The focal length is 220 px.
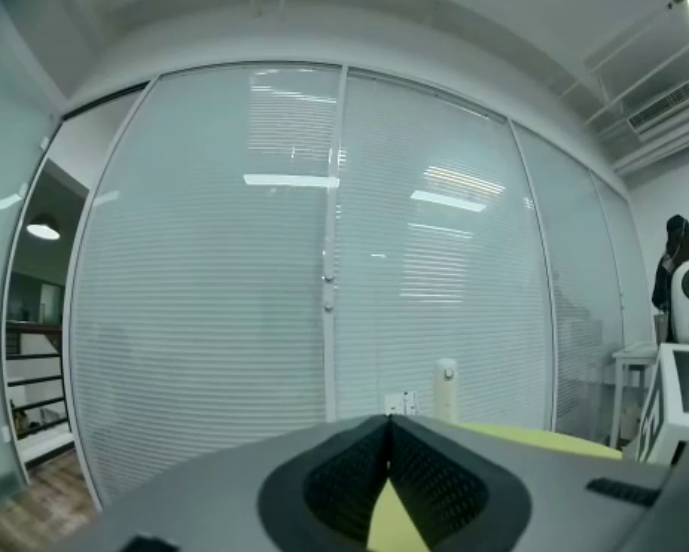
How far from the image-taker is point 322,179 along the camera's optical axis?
76.2cm

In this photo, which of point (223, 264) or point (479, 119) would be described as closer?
point (223, 264)

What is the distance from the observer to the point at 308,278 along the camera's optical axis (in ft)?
2.250

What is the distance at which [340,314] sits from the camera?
669 millimetres

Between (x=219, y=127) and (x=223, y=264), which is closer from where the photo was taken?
(x=223, y=264)

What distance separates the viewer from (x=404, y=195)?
30.63 inches

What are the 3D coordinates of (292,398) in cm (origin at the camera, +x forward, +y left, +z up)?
(60.2, 16.3, -35.1)

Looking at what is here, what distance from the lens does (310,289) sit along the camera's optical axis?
0.680 metres

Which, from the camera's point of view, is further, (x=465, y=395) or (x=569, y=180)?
(x=569, y=180)

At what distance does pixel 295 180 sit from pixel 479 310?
790mm

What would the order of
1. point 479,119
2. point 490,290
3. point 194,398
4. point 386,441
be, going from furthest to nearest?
point 479,119 → point 490,290 → point 194,398 → point 386,441

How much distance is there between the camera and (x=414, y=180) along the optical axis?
799mm

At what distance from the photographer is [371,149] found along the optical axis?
81.1 centimetres

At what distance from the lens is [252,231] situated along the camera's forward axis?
2.282ft

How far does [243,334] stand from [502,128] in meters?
1.549

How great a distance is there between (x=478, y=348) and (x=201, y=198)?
107.6 centimetres

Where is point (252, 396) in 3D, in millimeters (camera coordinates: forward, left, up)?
(586, 279, -339)

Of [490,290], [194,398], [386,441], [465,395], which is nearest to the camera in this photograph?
[386,441]

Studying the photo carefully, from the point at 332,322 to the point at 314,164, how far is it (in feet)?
1.789

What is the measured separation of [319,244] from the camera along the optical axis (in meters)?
0.712

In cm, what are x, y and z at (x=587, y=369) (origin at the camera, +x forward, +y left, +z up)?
(69.4, -126.4, -46.2)

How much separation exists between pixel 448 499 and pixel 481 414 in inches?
33.21

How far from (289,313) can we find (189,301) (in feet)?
1.002
